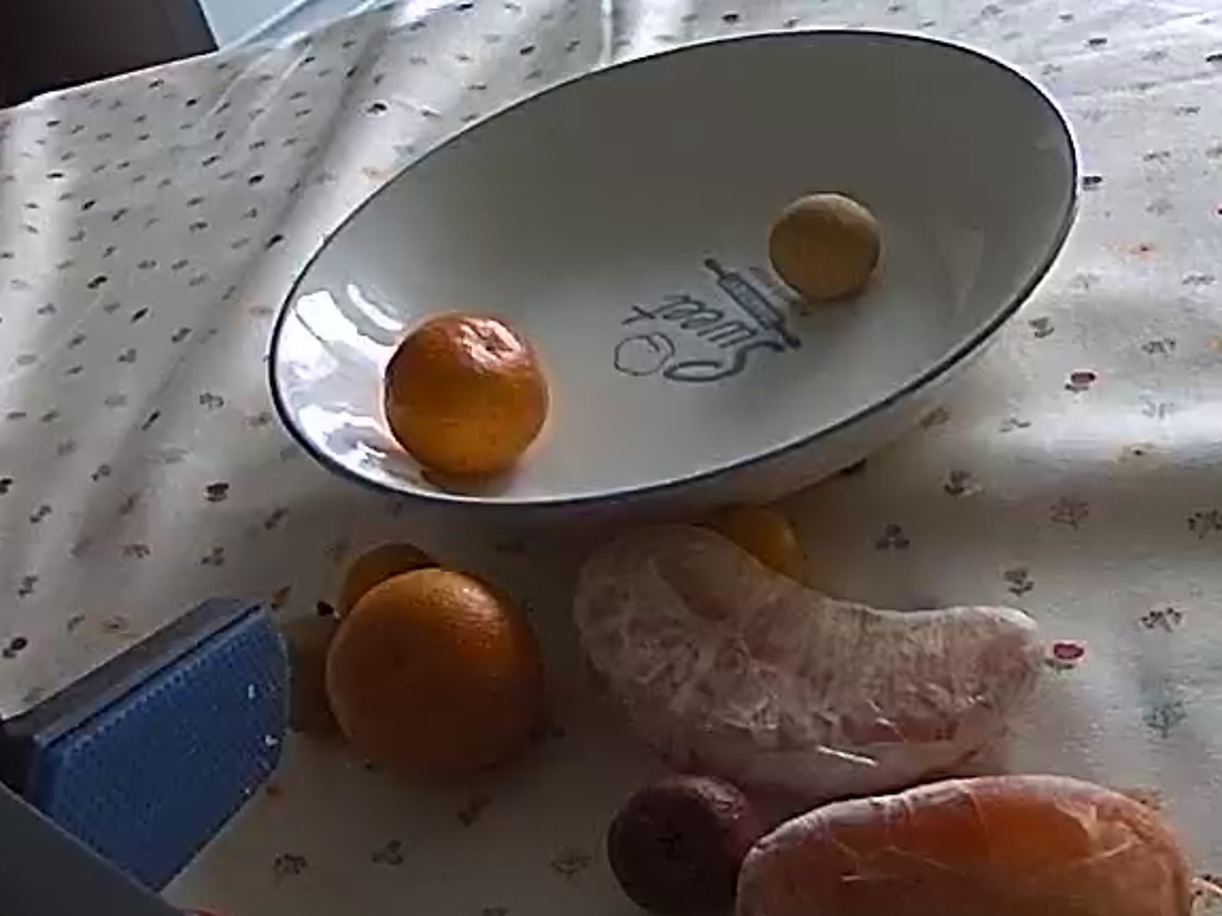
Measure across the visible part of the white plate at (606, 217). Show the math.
Physical size ≈ 20.3 cm
Edge pixels: (270, 359), (1072, 205)
Size in pixels = sqrt((1072 - 270)^2 + (359 - 205)^2) = 817 px
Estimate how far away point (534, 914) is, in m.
0.271
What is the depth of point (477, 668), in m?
0.290
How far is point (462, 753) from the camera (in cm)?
29.1
